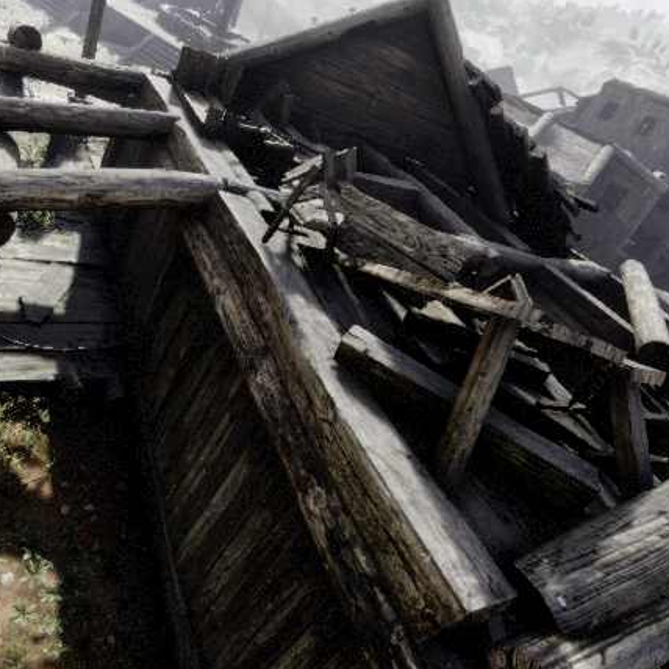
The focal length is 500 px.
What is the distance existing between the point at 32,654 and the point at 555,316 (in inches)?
337

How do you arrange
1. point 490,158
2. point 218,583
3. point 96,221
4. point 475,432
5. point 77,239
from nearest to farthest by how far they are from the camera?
point 475,432 < point 218,583 < point 77,239 < point 96,221 < point 490,158

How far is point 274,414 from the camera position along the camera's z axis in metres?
3.86

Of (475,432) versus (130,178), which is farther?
(130,178)

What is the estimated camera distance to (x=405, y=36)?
32.9 ft

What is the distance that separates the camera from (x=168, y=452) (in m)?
5.47

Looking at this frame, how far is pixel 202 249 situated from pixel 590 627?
4267 mm

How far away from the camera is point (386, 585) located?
298 cm

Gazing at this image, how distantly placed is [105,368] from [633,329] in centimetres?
802

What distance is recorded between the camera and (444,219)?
898cm

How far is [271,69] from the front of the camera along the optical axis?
9230 mm

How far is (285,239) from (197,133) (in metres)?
2.53

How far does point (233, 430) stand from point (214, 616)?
5.08 feet

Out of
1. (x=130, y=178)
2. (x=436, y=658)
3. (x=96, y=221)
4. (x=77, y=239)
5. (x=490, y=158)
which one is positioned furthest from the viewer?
(x=490, y=158)

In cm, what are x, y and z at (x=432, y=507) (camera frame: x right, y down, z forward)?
(55, 99, 306)

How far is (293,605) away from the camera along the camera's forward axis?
3631mm

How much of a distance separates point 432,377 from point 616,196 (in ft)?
99.2

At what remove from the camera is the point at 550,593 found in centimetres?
276

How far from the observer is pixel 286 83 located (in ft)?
31.3

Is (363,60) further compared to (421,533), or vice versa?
(363,60)

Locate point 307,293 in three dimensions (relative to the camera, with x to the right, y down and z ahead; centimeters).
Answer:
(-26, -38, 440)

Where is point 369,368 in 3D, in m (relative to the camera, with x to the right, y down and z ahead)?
(0.24, 0.23, 3.71)

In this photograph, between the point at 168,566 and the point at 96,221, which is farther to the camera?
the point at 96,221
